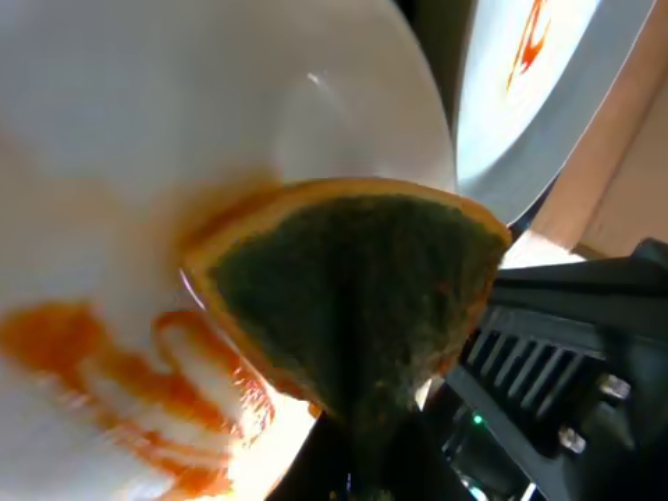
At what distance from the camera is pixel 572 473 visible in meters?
0.123

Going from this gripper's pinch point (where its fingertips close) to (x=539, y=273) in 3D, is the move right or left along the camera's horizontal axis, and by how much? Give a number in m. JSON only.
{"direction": "right", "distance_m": 0.055}

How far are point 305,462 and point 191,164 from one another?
0.053 metres

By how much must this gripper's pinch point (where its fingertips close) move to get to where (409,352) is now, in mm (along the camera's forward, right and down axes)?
(-16, 6, -16)

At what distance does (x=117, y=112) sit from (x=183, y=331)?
45 millimetres

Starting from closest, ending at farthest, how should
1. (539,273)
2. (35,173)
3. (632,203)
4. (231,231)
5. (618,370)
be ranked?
(35,173) < (231,231) < (618,370) < (539,273) < (632,203)

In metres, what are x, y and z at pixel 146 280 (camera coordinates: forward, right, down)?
(0.086, -0.034, 0.005)

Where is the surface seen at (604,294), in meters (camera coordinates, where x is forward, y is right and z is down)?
(0.123, 0.078, 0.013)

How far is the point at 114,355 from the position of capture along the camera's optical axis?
0.088 m

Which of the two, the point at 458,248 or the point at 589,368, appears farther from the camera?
the point at 589,368

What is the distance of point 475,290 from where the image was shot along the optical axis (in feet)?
0.283

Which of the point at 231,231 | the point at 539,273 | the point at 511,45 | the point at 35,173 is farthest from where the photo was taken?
the point at 511,45

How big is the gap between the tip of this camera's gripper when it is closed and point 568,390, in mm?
67

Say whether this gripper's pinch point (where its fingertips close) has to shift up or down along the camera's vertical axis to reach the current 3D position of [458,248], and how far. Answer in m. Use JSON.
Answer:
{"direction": "up", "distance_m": 0.034}

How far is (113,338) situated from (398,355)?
53mm

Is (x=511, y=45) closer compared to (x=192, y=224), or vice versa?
(x=192, y=224)

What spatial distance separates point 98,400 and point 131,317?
0.060ft

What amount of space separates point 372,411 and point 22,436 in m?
0.061

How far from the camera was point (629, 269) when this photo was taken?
0.427ft

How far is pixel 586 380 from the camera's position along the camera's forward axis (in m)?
0.119

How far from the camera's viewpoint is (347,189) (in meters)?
0.085

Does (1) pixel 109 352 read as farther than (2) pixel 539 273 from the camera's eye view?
No

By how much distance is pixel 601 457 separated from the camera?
0.381 feet

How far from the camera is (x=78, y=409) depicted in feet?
0.289

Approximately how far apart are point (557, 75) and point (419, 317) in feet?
0.624

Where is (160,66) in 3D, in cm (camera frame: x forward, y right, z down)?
(7.1, -2.6, -2.8)

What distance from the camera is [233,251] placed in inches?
3.33
